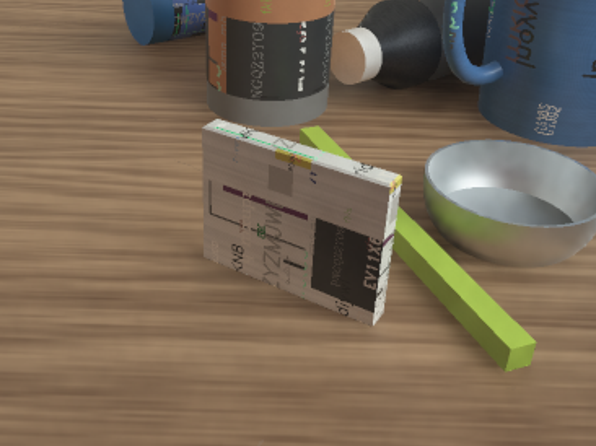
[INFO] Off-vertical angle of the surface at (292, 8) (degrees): 0
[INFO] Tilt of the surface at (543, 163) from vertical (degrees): 5
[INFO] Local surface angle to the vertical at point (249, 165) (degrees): 0
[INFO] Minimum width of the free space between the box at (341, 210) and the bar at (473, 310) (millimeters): 24
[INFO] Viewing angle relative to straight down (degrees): 57
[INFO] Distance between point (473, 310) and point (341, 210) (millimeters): 58
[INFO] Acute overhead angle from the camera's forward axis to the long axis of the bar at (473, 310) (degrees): 25
